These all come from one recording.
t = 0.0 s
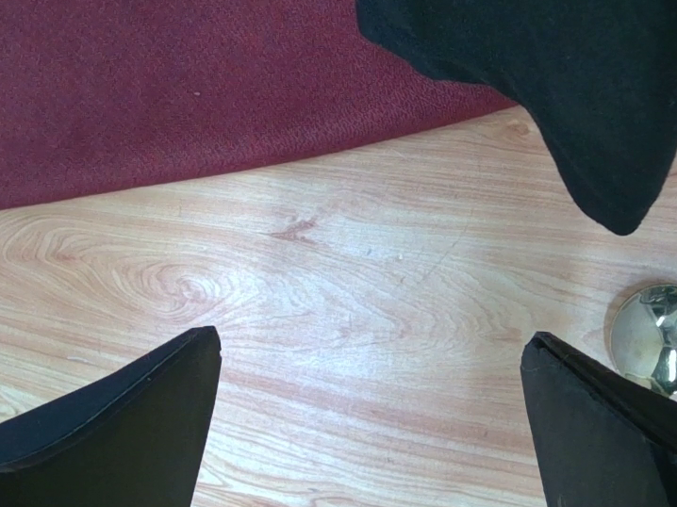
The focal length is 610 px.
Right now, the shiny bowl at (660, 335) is 13.3 centimeters from the gripper tips.
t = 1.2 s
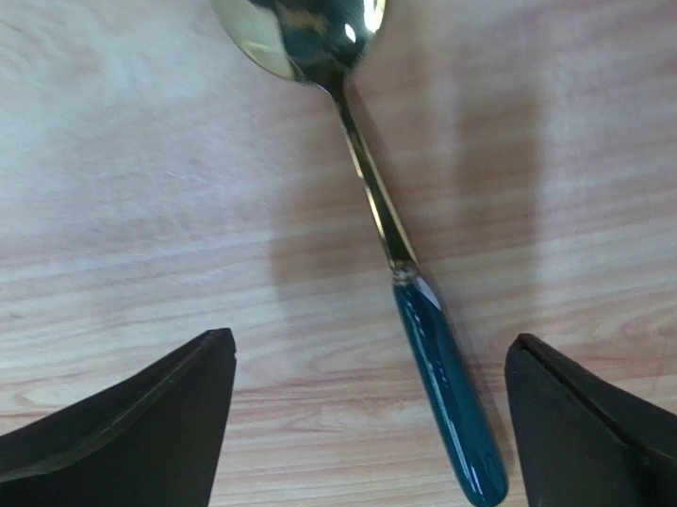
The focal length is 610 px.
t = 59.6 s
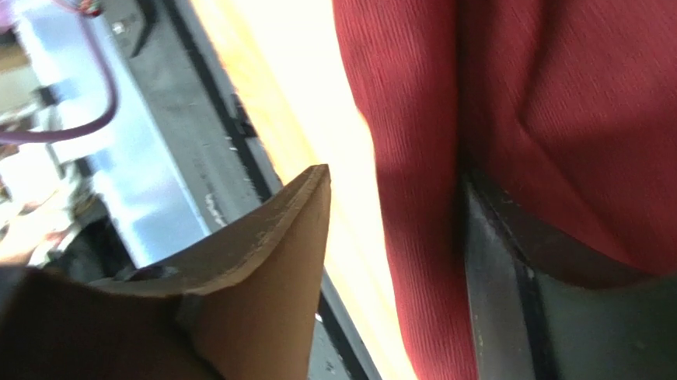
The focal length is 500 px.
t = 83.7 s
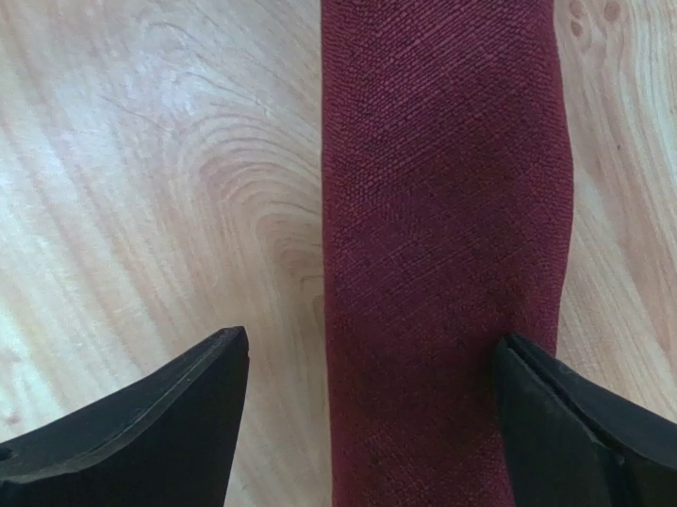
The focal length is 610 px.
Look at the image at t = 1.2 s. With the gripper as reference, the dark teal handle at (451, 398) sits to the right.
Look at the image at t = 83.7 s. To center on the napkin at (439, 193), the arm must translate right.
